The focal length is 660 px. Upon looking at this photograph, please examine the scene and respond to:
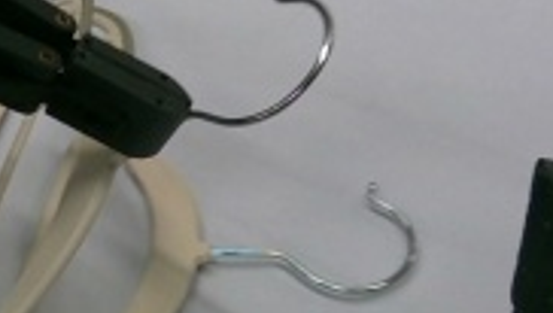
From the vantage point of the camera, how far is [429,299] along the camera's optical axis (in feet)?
0.793

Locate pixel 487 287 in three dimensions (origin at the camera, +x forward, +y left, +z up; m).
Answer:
(0.245, -0.072, -0.046)

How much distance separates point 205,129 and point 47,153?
0.079m

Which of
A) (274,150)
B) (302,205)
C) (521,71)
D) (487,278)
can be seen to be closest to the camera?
(487,278)

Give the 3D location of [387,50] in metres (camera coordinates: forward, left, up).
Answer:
(0.354, -0.056, 0.055)

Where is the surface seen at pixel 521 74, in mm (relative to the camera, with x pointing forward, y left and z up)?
(330, -113, 39)

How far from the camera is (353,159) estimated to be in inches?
11.68

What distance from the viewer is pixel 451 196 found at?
0.277m

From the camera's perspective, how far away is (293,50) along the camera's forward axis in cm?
36.2

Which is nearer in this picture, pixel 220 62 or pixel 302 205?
pixel 302 205

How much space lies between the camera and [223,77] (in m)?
0.349

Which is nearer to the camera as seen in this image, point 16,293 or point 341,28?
point 16,293

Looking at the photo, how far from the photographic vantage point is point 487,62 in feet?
1.113

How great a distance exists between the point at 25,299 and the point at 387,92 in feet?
0.629

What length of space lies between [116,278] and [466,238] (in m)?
0.134

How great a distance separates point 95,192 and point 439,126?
0.156 m

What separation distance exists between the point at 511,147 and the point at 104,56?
0.592ft

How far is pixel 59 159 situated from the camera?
12.23 inches

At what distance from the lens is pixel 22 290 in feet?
0.811

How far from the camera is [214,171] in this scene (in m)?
0.297

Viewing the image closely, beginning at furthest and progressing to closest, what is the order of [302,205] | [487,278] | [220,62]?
1. [220,62]
2. [302,205]
3. [487,278]

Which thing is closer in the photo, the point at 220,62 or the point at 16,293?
the point at 16,293

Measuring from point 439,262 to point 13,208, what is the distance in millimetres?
182
